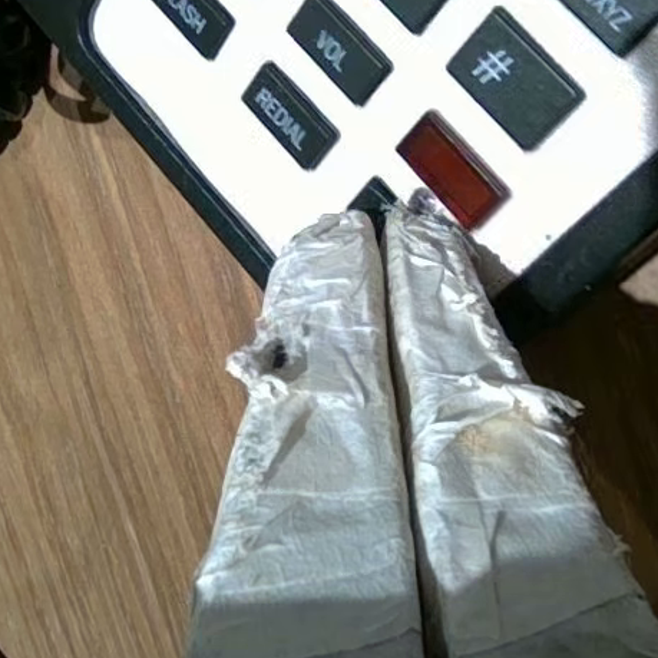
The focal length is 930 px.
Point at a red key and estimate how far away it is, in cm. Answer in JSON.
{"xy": [452, 167], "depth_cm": 11.8}
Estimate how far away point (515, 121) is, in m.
0.11
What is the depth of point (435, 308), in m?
0.10
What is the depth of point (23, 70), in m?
0.17
